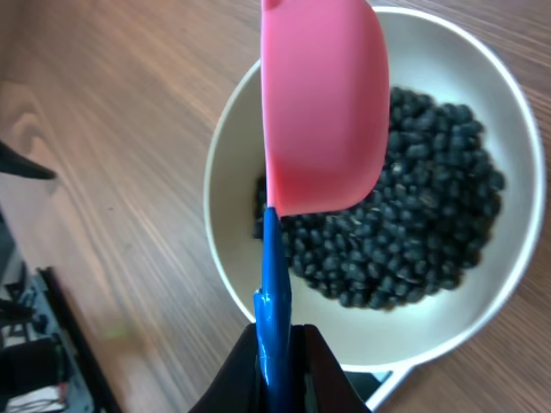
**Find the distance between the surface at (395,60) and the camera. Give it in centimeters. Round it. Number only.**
19

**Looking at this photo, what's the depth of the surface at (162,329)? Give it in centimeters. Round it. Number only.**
41

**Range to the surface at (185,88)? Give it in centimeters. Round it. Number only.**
40

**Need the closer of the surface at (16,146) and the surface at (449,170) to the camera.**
surface at (449,170)

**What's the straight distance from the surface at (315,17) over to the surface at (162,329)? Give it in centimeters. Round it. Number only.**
39

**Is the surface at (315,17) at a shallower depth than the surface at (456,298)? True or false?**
true

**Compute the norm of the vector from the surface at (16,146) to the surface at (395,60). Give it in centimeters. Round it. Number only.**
72

